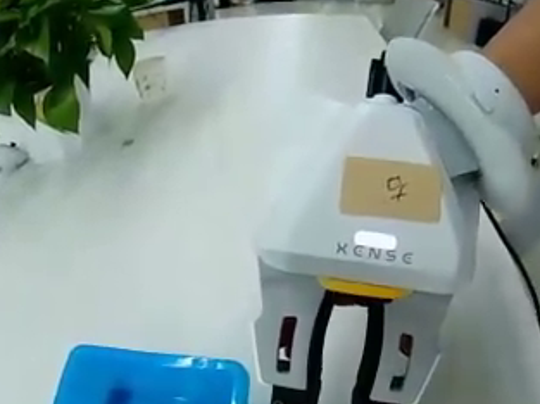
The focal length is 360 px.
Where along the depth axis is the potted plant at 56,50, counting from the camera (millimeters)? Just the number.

285

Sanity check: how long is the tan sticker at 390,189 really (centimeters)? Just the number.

2.5

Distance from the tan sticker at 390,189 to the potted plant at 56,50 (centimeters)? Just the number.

44.7

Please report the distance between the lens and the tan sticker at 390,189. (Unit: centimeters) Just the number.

8.8

